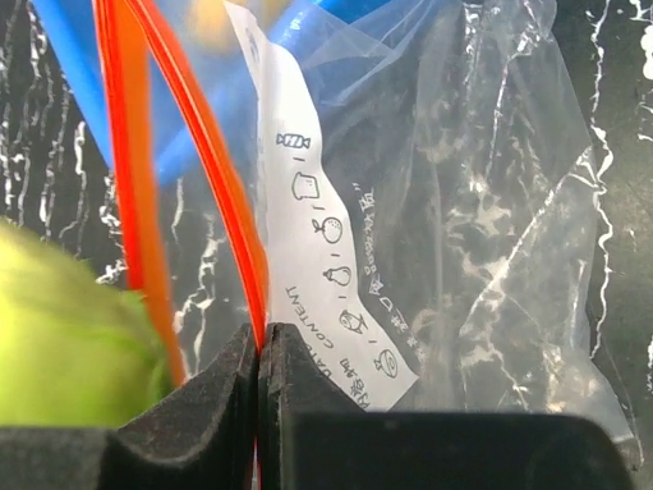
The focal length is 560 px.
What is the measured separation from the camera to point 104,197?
0.515 metres

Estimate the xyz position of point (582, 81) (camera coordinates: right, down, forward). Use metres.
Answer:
(0.141, -0.090, 0.319)

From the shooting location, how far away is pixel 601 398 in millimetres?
303

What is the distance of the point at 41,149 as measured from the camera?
0.572 m

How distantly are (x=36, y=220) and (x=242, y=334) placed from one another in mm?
523

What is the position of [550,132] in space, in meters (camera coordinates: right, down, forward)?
(0.127, -0.064, 0.327)

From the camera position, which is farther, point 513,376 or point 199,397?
point 513,376

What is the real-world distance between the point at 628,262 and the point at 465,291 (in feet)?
0.290

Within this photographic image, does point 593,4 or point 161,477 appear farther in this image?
point 593,4

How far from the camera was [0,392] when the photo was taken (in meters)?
0.094

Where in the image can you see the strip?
(245, 242)

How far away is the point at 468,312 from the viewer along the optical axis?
13.58 inches

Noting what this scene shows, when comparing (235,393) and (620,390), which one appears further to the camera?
(620,390)

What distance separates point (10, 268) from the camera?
108 millimetres

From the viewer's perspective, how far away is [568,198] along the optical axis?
0.320 meters

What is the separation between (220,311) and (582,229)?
0.870ft

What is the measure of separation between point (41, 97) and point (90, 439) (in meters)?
0.636

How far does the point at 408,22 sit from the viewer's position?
348 millimetres
